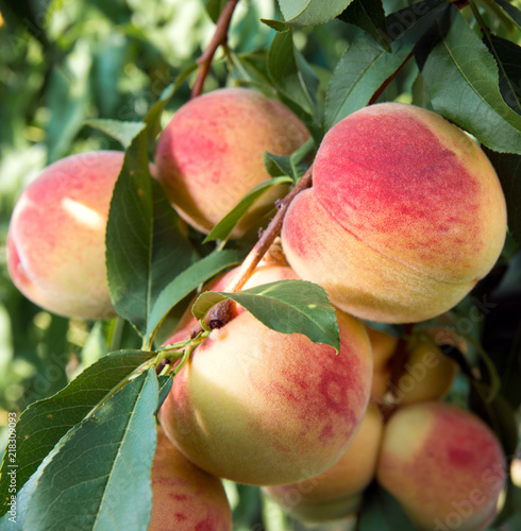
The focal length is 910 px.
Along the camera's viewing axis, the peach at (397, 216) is 0.275 m out.
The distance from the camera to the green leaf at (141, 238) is 0.354 m.
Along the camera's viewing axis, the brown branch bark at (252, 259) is 0.299 m out.
